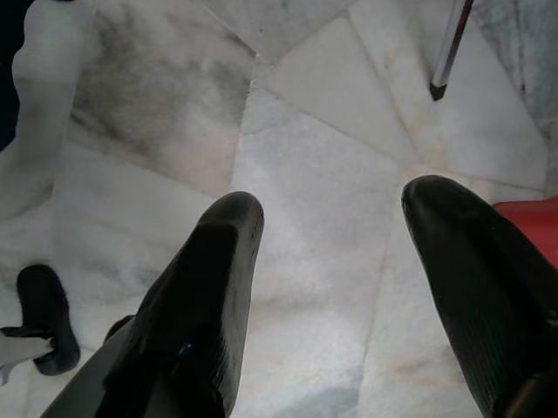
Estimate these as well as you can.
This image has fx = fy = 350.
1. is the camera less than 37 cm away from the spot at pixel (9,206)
nope
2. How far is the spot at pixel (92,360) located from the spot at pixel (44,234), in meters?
0.66 m
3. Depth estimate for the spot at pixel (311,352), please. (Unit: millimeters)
651 mm
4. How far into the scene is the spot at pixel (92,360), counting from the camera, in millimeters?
62 mm
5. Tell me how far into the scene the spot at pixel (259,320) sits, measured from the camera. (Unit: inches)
25 in
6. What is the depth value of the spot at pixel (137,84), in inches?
25 in
